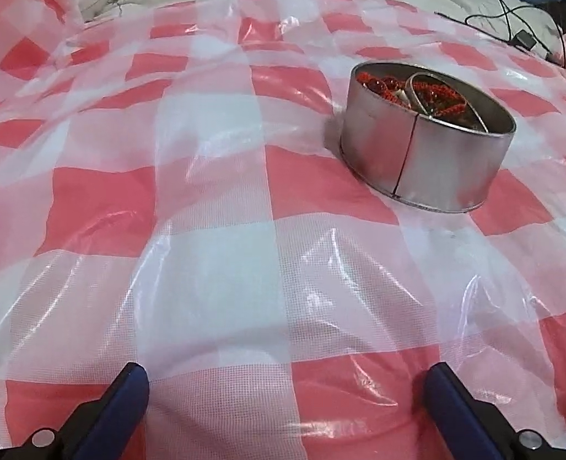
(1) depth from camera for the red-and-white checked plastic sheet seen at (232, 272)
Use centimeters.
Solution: 12.0 centimetres
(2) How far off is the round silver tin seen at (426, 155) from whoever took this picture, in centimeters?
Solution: 15.0 centimetres
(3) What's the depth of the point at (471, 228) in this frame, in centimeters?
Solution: 15.5 centimetres
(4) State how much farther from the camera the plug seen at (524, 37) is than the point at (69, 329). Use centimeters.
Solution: 38.7 centimetres
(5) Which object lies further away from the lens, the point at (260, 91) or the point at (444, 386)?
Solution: the point at (260, 91)
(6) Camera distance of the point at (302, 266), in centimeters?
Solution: 12.1 centimetres
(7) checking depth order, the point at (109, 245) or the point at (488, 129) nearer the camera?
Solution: the point at (109, 245)
